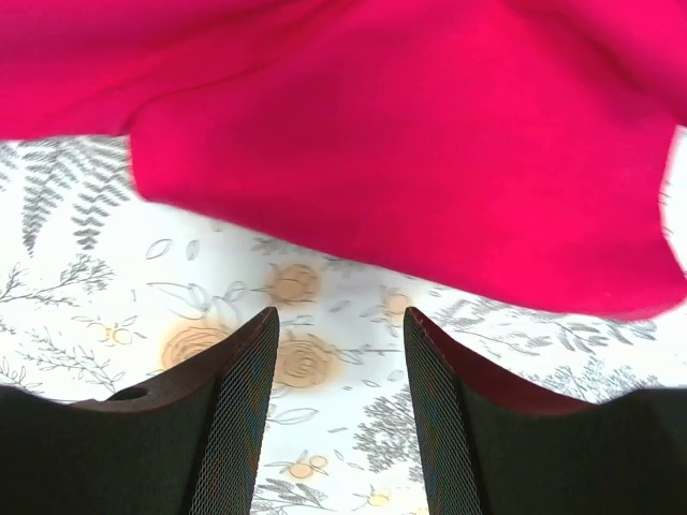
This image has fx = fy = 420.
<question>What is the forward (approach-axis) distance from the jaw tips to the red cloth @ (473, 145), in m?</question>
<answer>0.052 m</answer>
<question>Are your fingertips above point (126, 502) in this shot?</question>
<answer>yes</answer>
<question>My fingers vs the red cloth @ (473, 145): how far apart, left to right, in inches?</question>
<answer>1.9 in to the right</answer>
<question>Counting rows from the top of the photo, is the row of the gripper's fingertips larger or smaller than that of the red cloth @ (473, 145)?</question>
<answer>larger</answer>
